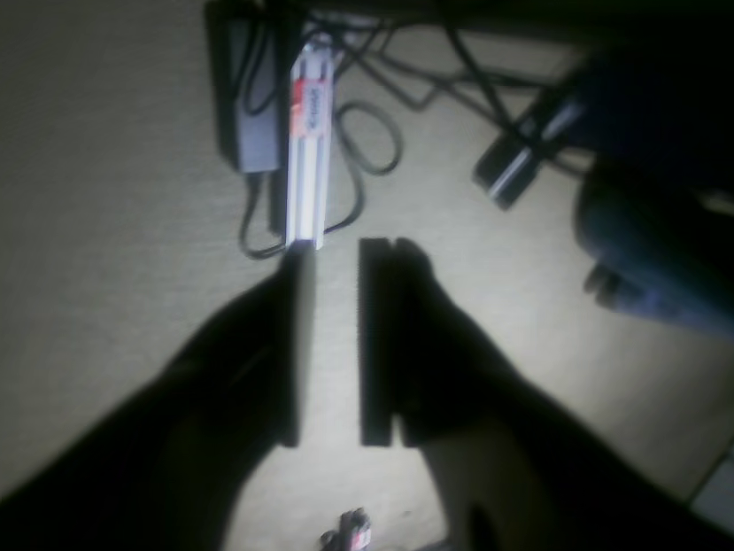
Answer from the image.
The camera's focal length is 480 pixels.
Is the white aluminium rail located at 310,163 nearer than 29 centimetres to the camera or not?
No
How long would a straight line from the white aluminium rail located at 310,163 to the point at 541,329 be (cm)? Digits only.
73.0
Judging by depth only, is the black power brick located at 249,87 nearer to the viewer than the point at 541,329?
Yes
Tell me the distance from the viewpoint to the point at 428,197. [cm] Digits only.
86.1
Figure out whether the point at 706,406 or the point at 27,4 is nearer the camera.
point at 27,4
